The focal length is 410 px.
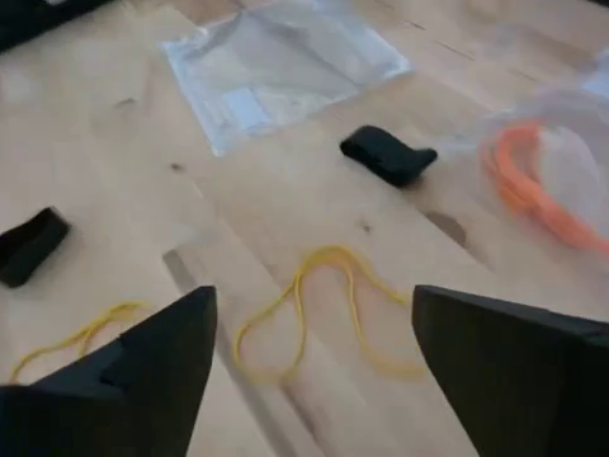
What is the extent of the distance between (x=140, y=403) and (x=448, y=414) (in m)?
0.15

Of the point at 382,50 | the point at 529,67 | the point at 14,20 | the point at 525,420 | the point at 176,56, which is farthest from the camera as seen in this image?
the point at 14,20

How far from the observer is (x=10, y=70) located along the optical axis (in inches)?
14.67

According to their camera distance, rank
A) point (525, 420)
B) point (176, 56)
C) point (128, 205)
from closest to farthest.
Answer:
point (525, 420) → point (128, 205) → point (176, 56)

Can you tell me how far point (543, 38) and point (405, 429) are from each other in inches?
11.16

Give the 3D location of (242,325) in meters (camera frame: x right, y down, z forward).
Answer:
(-0.031, 0.049, 0.205)

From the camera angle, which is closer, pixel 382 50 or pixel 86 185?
pixel 86 185

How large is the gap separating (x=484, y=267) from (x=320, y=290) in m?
0.08

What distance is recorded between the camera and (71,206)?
0.26 m

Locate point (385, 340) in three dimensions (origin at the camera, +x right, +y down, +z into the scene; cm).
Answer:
(3.7, 5.2, 19.4)

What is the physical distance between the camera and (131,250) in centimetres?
23.9

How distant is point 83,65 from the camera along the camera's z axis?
0.36 metres

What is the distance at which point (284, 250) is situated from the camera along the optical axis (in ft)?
0.74

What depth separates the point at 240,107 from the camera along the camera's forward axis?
11.78 inches

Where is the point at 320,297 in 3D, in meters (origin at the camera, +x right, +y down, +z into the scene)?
(0.008, 0.035, 0.209)

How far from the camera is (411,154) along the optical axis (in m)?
0.24

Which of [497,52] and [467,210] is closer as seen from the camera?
[467,210]

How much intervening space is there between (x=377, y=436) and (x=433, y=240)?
0.10 metres

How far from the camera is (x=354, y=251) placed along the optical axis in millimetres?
222

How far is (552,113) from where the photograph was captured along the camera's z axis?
0.26m

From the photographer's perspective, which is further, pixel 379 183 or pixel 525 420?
pixel 379 183

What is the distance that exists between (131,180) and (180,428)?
226 mm

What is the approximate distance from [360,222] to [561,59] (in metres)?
0.19
